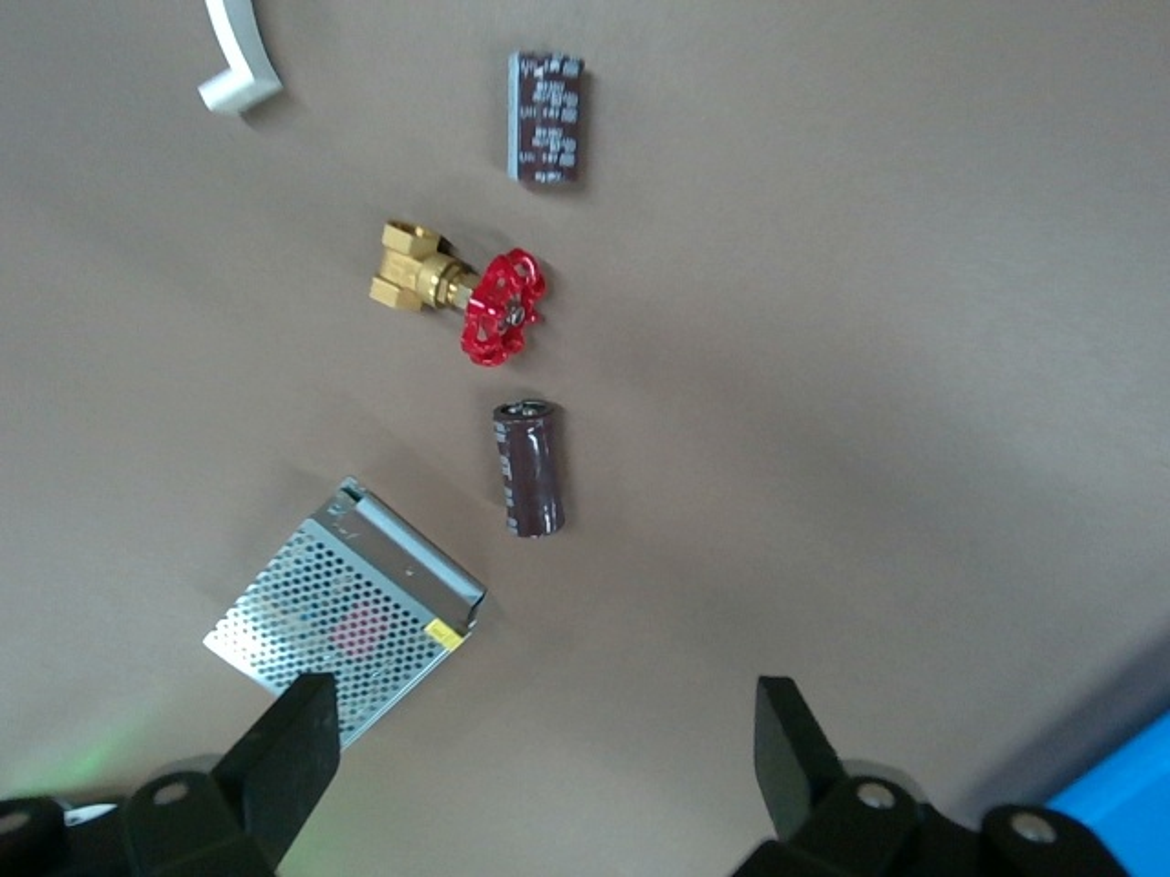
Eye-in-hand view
Operator: Please tell me the depth of the brown electrolytic capacitor at pixel (525, 424) as seen from the camera. Roughly is fine.
Robot: Around 327 mm
Operator: Does the brown electrolytic capacitor at pixel (525, 424) measure less than 61 mm from side to side? True or false?
Robot: True
Operator: Give an estimate of the overall length of the brown electrolytic capacitor at pixel (525, 424). Roughly is fine.
Robot: Around 66 mm
Operator: How much distance separates the camera from the white curved bracket? Roughly is fine.
Robot: Around 285 mm
